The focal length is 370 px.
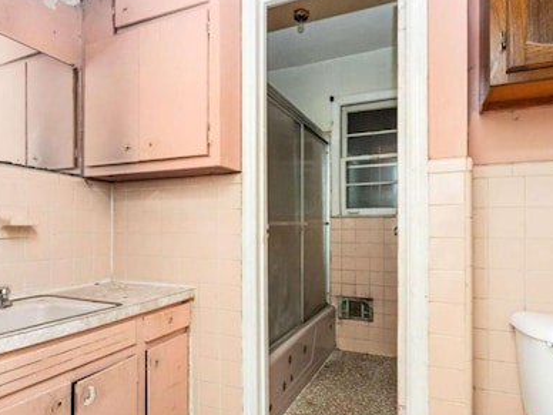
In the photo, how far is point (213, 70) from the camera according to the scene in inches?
61.6

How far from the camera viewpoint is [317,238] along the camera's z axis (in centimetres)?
301

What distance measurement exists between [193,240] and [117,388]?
722 millimetres

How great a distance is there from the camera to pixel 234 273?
1686mm

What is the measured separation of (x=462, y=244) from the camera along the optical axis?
4.31ft

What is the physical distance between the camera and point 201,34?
62.8 inches

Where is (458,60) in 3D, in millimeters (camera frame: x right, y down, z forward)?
(647, -519, 1367)

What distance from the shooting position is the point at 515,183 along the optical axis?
138cm

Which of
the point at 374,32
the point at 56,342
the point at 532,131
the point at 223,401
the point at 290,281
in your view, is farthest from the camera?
the point at 374,32

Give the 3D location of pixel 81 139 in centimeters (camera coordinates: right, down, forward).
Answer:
(-97, -34, 182)

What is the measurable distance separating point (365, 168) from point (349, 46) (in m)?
1.03

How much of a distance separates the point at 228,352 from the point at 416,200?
107cm

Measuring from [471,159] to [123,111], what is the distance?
59.0 inches

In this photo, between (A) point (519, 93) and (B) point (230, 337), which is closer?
(A) point (519, 93)

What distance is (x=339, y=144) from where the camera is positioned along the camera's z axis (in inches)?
133

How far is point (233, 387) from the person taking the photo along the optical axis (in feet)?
5.43

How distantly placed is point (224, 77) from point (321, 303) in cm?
211

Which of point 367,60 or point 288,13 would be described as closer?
point 288,13

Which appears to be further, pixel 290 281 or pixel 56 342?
pixel 290 281

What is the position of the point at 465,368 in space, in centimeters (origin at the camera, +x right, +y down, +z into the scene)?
(67, 58, 128)

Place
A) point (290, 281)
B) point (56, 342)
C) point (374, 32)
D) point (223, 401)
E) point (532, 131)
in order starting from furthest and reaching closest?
point (374, 32), point (290, 281), point (223, 401), point (532, 131), point (56, 342)

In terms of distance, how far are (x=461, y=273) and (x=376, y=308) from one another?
1.89 m

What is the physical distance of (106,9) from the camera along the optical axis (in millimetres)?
1815
